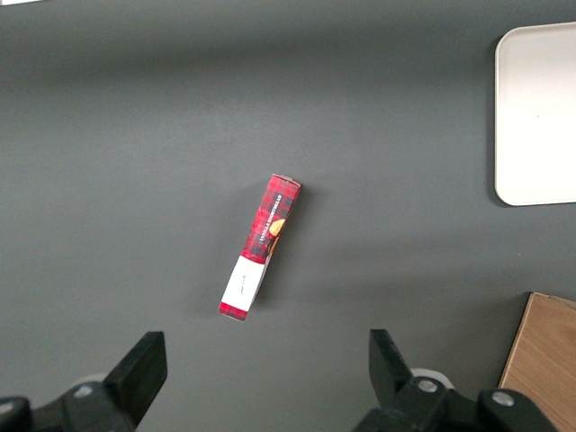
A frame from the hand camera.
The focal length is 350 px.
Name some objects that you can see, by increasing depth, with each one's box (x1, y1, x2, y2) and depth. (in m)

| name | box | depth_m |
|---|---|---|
| red shortbread box | [219, 175, 302, 321] | 0.475 |
| brown wooden box | [500, 292, 576, 432] | 0.508 |
| white plastic tray | [495, 22, 576, 205] | 0.522 |

